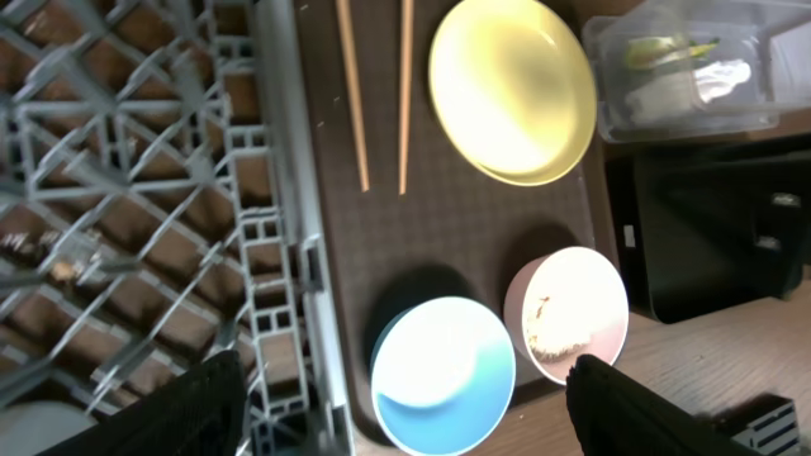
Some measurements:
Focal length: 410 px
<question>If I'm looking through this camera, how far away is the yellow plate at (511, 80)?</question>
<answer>Roughly 401mm.</answer>
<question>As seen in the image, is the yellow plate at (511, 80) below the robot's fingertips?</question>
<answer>No.</answer>
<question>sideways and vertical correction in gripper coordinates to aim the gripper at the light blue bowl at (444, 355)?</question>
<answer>Right 31mm, down 182mm.</answer>
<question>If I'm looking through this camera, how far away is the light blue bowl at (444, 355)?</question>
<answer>Roughly 355mm.</answer>
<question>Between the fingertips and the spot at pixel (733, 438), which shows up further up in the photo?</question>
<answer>The fingertips.</answer>
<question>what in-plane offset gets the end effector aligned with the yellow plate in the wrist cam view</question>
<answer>Right 100mm, up 26mm.</answer>
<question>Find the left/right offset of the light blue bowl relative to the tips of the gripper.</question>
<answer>Right 31mm.</answer>
